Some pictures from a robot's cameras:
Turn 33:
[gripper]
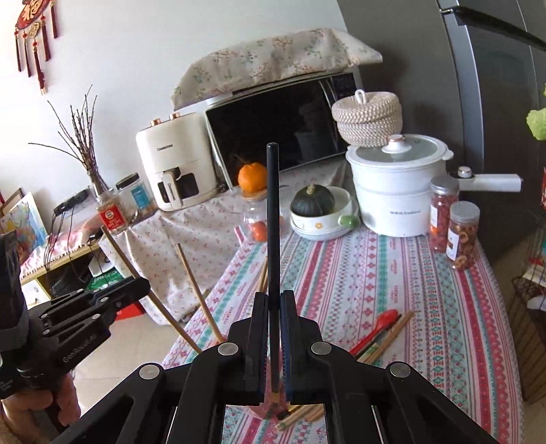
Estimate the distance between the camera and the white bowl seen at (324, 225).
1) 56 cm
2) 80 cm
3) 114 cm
1)
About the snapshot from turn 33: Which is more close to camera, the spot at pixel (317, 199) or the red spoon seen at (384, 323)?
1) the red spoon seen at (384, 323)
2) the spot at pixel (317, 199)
1)
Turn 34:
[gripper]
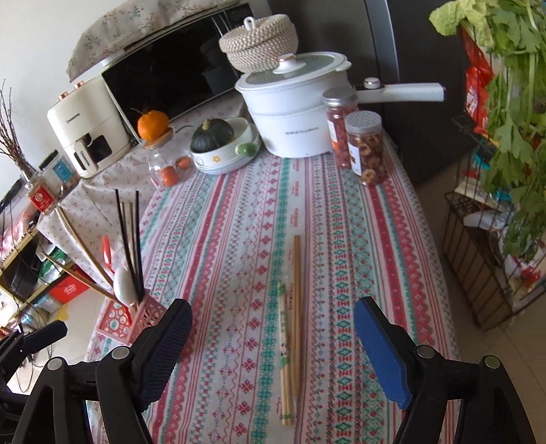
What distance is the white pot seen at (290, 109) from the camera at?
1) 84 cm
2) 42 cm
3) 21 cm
2)
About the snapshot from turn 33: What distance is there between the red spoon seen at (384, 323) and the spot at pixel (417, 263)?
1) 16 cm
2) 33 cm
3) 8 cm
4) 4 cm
1)
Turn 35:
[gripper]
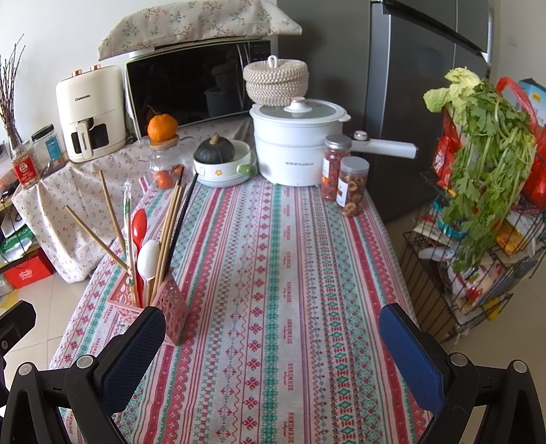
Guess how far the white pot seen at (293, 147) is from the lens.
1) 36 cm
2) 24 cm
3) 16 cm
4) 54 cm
4)
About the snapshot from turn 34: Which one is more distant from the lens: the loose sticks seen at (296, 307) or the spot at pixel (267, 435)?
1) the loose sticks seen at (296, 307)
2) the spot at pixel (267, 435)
1)
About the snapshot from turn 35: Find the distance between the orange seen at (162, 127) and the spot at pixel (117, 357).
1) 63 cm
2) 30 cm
1)
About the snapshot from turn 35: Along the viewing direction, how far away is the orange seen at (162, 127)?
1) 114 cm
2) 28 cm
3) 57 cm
3)
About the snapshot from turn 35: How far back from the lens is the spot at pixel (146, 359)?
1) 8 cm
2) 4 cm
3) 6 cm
1)
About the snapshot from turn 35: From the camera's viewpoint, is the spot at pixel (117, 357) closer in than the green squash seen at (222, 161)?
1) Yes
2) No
1)
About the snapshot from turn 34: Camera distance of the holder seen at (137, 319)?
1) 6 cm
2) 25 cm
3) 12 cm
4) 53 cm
2)
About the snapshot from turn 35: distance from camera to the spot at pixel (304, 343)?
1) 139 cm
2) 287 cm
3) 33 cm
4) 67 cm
3)
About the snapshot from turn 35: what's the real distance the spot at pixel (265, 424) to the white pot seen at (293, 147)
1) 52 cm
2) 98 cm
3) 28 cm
1)
